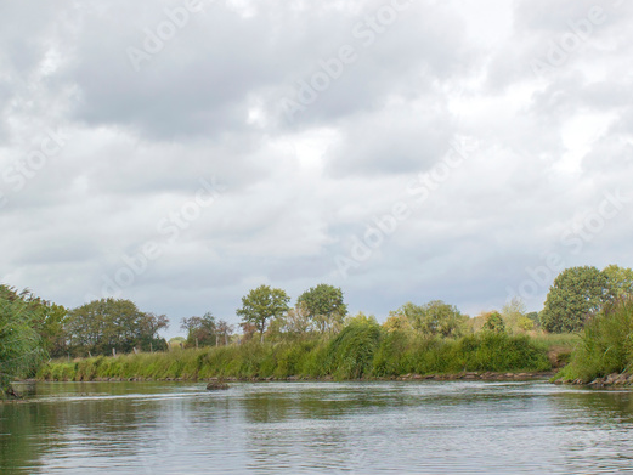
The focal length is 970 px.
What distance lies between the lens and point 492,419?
57.4 feet

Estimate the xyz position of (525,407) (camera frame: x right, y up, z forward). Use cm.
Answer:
(444, -363, 2095)

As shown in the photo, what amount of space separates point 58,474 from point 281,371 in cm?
4476

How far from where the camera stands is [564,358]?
45734 mm

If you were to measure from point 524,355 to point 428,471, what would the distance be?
121 ft

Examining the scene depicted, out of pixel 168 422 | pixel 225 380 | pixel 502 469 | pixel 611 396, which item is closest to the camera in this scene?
pixel 502 469

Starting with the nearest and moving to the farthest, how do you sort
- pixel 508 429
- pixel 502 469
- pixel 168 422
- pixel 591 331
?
pixel 502 469 < pixel 508 429 < pixel 168 422 < pixel 591 331

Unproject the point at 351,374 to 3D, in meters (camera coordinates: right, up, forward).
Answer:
(1.79, -7.08, 50.21)

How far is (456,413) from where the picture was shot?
19.5 meters

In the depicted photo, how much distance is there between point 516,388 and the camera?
108 feet

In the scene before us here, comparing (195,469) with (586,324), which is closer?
(195,469)

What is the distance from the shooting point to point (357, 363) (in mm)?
50069

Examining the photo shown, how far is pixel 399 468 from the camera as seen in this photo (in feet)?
34.2

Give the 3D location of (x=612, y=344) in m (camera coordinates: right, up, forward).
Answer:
(9.82, -3.55, 32.80)

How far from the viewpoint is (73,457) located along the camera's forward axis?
1198cm

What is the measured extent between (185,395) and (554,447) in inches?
934

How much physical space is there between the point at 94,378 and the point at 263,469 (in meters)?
68.9

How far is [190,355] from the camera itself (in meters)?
62.7

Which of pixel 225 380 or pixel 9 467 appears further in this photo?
pixel 225 380

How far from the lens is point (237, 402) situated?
89.3 feet

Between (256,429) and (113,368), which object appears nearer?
(256,429)

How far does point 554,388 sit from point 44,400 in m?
17.1

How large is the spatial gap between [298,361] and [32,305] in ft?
50.3
